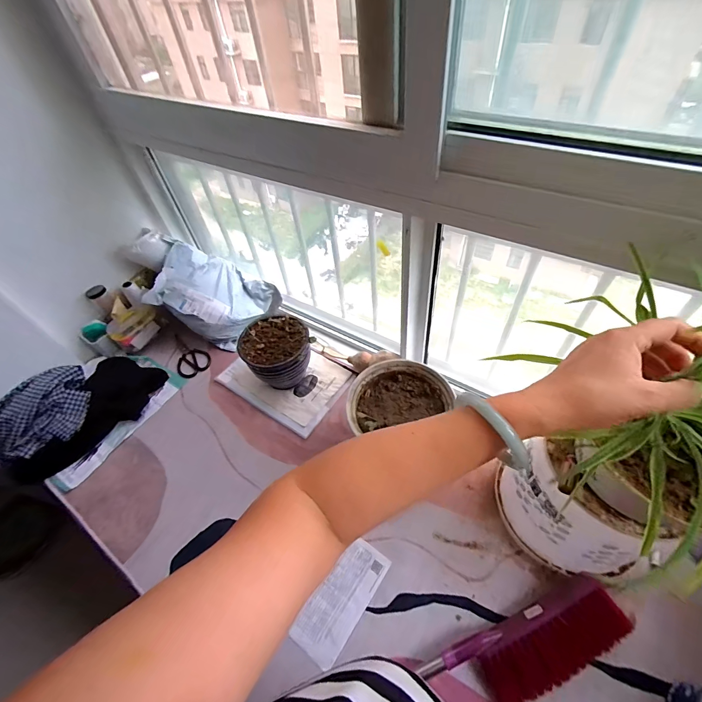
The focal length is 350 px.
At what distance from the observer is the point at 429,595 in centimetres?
66.0

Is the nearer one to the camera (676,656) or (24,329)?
(676,656)

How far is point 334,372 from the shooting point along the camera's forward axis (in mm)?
1006

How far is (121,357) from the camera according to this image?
1061 millimetres

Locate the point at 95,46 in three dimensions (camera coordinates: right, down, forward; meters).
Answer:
(-0.589, -0.702, 0.804)

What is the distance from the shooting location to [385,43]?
440 mm

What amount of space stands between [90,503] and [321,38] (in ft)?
3.61

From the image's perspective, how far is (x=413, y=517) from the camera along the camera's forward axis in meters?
0.76

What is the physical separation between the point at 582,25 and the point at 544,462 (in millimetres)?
602

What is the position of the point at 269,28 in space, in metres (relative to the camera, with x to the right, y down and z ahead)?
(-0.151, -0.599, 0.647)

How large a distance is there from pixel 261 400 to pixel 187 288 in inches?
15.36

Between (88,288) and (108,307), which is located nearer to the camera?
(88,288)

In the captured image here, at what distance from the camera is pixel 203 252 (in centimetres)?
118.7

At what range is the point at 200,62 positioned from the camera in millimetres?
813

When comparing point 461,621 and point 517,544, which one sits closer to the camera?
point 461,621

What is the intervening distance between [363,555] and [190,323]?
786 millimetres

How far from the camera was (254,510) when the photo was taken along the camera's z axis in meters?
0.29

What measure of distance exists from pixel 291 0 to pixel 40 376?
41.67 inches

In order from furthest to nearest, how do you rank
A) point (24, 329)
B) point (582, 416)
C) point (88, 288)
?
point (88, 288) → point (24, 329) → point (582, 416)

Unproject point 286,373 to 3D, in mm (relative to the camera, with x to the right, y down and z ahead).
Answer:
(-163, 56, 883)

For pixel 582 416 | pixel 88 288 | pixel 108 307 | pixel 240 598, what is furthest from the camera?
pixel 108 307

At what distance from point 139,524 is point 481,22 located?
1.11 meters

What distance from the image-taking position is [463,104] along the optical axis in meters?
0.49
